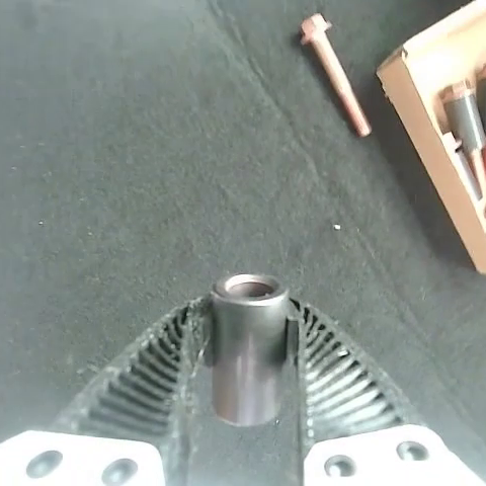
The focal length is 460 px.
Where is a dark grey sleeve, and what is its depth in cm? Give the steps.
Position in the image: (247, 354)
Edge pixels: (210, 349), (285, 351)
Apparent size = √((285 − 210)² + (351 − 349)²) = 75 px
True size ≈ 2.0 cm
Distance from the camera = focal length × true size ÷ apparent size = 460 × 2.0 ÷ 75 = 12.3 cm
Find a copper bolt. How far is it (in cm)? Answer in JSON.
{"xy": [336, 72], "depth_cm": 28.3}
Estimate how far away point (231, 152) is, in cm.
28.8
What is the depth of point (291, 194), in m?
0.295
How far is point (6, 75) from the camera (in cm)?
26.4
